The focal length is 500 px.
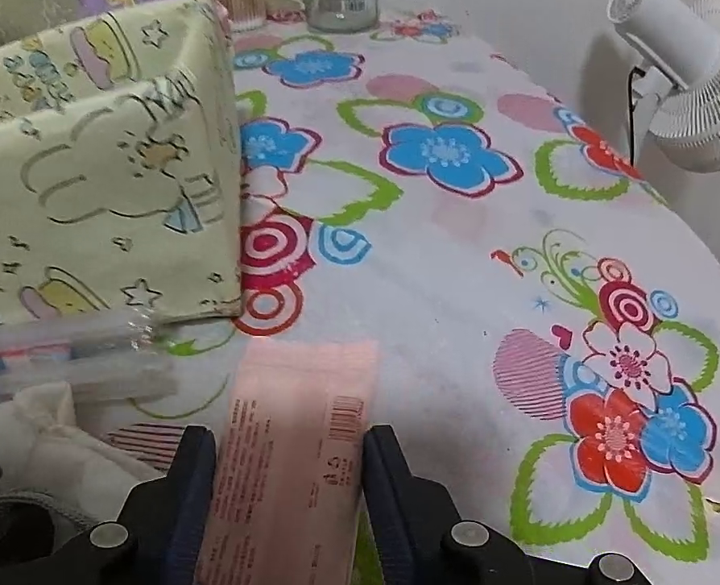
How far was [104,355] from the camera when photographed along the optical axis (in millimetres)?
156

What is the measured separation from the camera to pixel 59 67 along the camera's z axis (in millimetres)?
218

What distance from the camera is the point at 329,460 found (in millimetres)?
114

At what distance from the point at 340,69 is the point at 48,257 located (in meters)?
0.300

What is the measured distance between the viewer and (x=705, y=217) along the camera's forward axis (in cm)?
99.7

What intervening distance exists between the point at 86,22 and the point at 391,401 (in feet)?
0.801

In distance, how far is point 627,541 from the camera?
0.409 ft

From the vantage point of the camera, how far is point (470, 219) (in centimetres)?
23.1

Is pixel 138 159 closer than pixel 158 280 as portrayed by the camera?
Yes

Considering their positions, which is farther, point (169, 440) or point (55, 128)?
point (169, 440)

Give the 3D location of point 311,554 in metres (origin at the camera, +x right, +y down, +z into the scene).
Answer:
(-0.009, 0.059, 0.100)

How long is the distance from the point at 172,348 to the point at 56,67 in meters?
0.181

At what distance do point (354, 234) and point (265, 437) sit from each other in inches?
4.84

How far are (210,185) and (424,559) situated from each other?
0.118 meters

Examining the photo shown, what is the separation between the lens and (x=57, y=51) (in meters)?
0.212

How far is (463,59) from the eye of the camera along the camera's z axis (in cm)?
39.6

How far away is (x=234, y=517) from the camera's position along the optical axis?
4.19 inches

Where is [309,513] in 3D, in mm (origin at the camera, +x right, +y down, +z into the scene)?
(-11, 51, 107)

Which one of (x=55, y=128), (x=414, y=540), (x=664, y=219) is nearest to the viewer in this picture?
(x=414, y=540)

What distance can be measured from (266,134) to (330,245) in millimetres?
116

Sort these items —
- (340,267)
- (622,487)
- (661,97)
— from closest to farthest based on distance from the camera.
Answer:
(622,487) → (340,267) → (661,97)

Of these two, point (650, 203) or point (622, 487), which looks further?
point (650, 203)

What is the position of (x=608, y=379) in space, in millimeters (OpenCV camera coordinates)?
(94, 31, 167)
